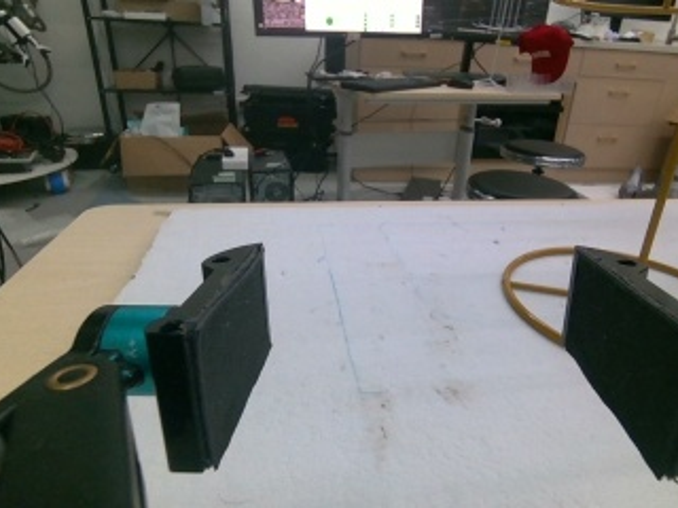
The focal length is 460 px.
Between point (424, 348) and point (195, 43), which is nearer the lens? Format: JSON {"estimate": "point (424, 348)"}
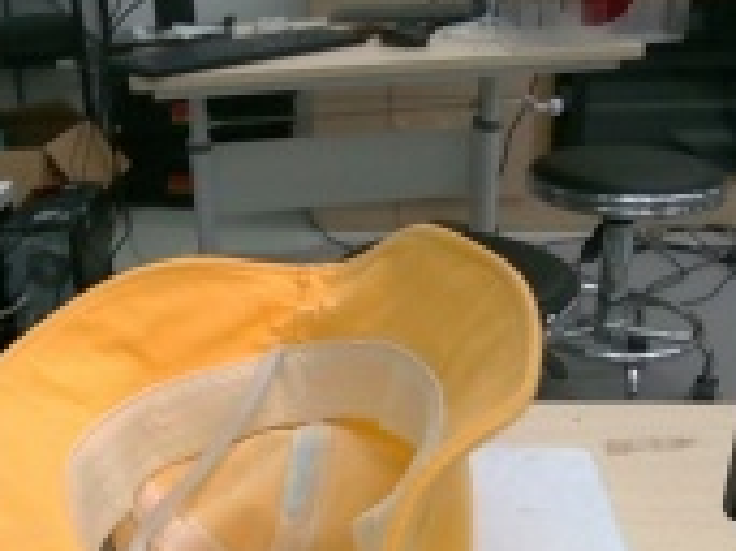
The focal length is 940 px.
Between point (40, 441) and point (690, 337), which is nearer the lens? Format: JSON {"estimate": "point (40, 441)"}
